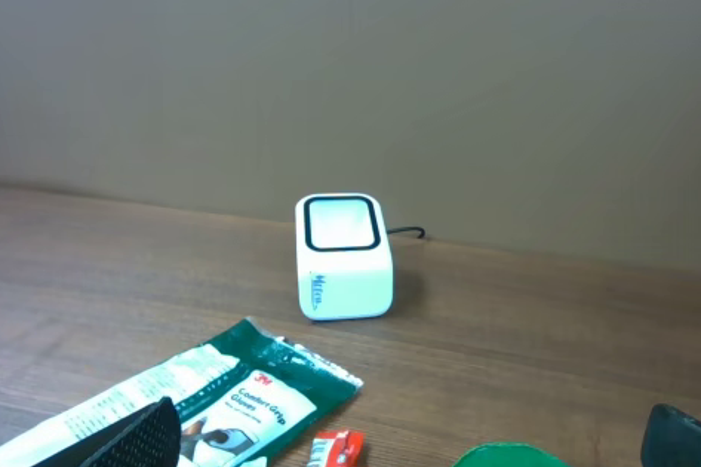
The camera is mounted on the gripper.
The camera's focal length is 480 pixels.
Which one is deeper in the image, the white barcode scanner at (346, 261) or the green package at (249, 386)?
=> white barcode scanner
To pick up the white barcode scanner at (346, 261), how wide is it across, in cm? A rough figure will do. Leave out the unit.
=> 9
